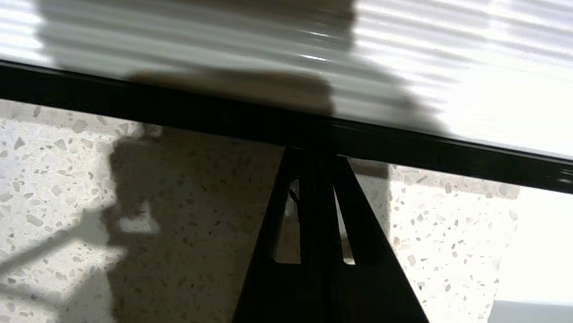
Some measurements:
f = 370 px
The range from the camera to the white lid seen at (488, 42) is 8.7 centimetres.
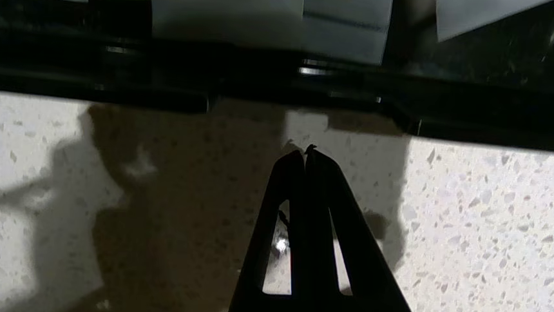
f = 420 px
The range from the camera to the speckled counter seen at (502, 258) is 17.6 centimetres.
